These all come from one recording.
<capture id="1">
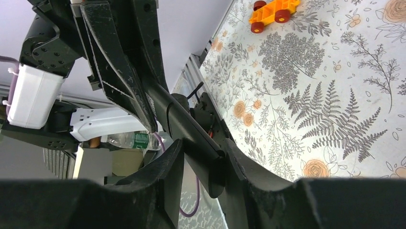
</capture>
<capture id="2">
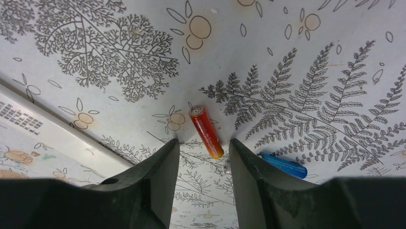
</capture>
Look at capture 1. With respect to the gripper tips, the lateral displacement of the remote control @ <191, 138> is 0.008 m to the left.
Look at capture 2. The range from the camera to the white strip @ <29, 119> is 0.131 m.
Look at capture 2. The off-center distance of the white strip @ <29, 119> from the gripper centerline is 0.111 m to the left.
